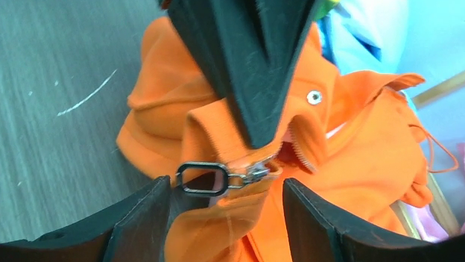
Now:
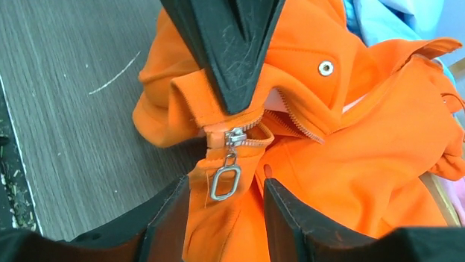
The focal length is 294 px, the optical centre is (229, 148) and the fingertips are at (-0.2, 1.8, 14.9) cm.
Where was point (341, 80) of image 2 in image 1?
[327, 109]
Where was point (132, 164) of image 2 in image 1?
[104, 194]
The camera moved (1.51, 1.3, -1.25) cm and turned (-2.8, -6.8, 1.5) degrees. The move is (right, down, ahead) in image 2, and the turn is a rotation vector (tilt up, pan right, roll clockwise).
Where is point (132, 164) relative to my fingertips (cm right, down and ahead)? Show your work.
Same point in image 1: (104, 194)
Lens distortion: small
Without the rotation = (104, 194) rotated by (2.8, 6.8, -1.5) degrees = (145, 180)
Shift in y = 180 − 164 = 16 px
Pixels from centre = 180 − 148 = 32 px
Depth = (focal length × move down − pixels from centre × move ahead) / shift = (294 × 1.3 − 32 × (-1.25)) / 16 = (382.2 − (-40)) / 16 = 422.2 / 16 = 26.4 cm
Right of the camera = (x − centre x) × depth / focal length = (132 − 229) × 26.4 / 294 = -8.7 cm
Down from the camera = (y − centre y) × depth / focal length = (164 − 148) × 26.4 / 294 = 1.4 cm
Offset = (right, down, depth) − fingertips = (-8.7, 1.4, 26.4) − (-0.2, 1.8, 14.9) = (-8.5, -0.4, 11.5) cm
Between the fingers? no
